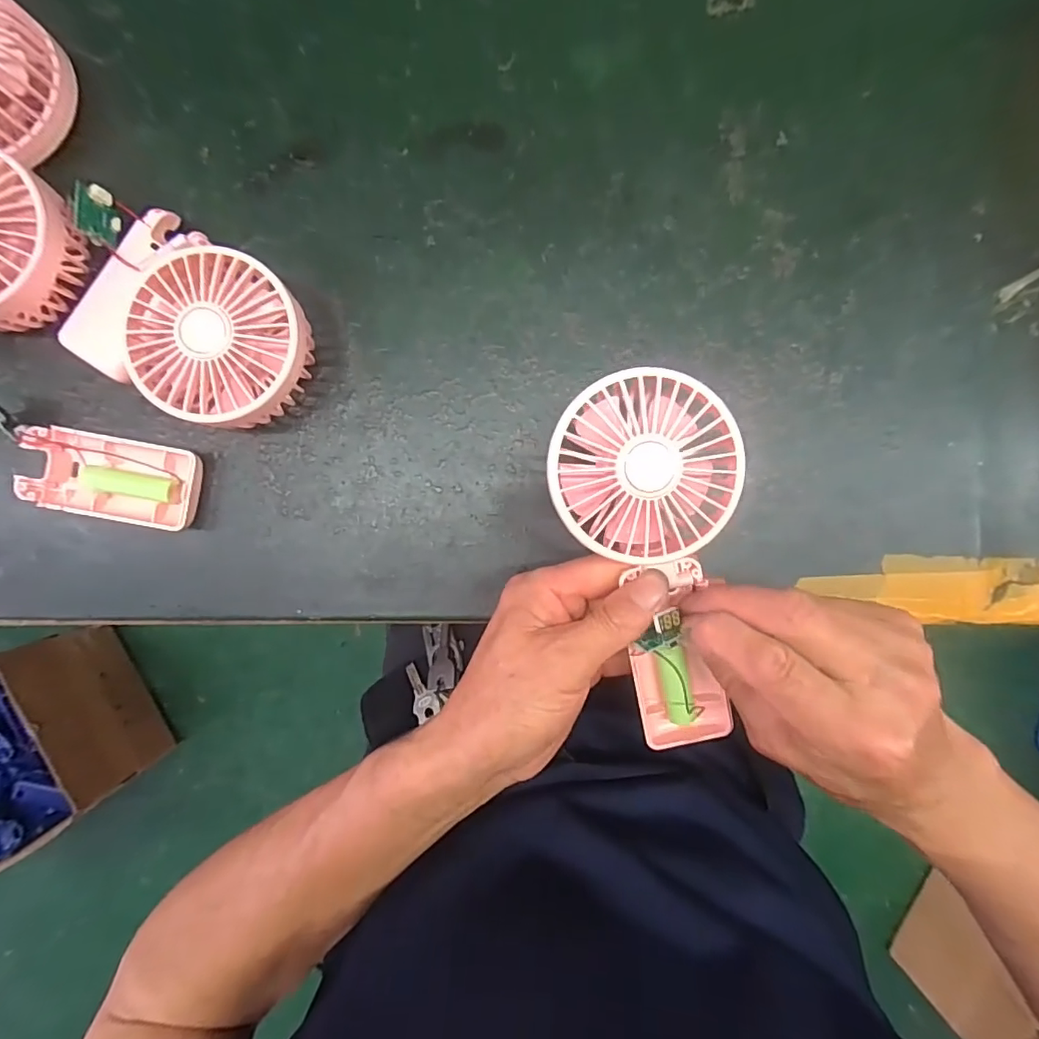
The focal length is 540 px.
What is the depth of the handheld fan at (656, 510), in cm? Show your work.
Endpoints: (659, 367), (659, 751)
Actual size ≈ 18.7 cm
Size in the image = 751 − 367 = 384 px
Distance = focal length × actual size / size in the image = 540 × 18.7 / 384 = 26.3 cm
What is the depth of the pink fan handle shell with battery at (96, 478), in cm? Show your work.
Endpoints: (17, 444), (203, 479)
Actual size ≈ 10.6 cm
Size in the image = √((203 − 17)² + (479 − 444)²) = 189 px
Distance = focal length × actual size / size in the image = 540 × 10.6 / 189 = 30.3 cm
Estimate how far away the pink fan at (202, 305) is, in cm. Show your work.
Endpoints: (102, 268), (300, 392)
Actual size ≈ 12.6 cm
Size in the image = √((300 − 102)² + (392 − 268)²) = 234 px
Distance = focal length × actual size / size in the image = 540 × 12.6 / 234 = 29.1 cm
